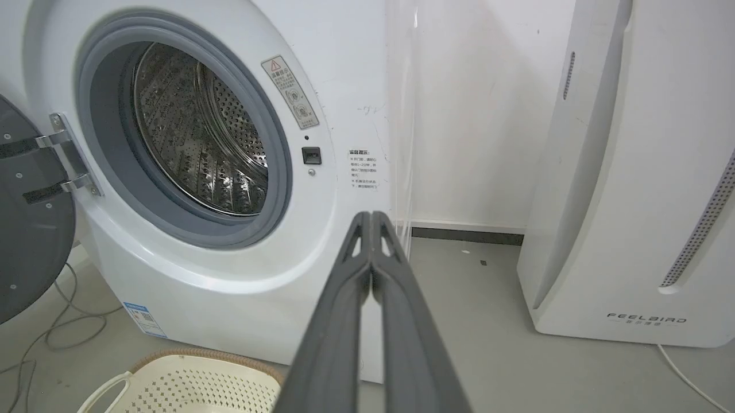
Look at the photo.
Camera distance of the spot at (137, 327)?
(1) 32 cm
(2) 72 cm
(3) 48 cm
2
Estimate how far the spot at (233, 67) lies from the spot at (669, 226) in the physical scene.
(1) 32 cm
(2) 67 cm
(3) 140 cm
2
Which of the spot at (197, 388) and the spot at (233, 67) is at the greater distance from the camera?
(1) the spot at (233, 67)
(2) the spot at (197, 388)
2
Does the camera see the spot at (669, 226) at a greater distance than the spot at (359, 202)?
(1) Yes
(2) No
1
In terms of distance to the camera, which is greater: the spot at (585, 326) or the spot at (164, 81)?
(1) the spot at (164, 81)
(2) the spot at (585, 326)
2
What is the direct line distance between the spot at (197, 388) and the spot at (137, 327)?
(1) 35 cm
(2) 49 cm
1
